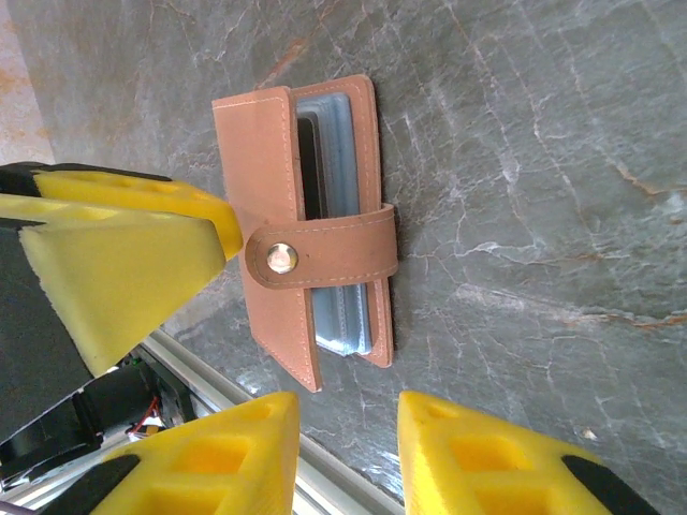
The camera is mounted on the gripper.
depth from camera for the leather strap seen at <345, 251>
Report lengths in mm.
Roughly 129 millimeters.
Edge to edge, how wide is the leather strap seen at <345, 251> in mm?
Roughly 21 millimeters.
At what distance from the camera does the round metal snap seen at <282, 258> appear in mm?
Roughly 130 millimeters.
